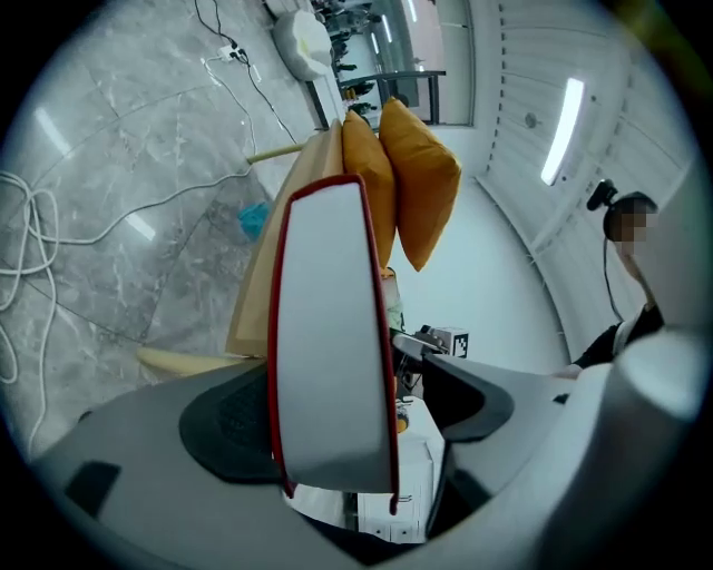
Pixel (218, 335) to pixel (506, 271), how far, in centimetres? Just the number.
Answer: 283.1
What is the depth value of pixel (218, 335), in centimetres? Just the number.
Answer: 42.3
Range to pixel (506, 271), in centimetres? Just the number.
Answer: 179.1
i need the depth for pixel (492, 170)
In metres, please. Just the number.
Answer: 2.262
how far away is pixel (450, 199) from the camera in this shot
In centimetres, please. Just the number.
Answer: 29.7
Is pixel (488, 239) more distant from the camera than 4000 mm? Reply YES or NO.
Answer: NO.
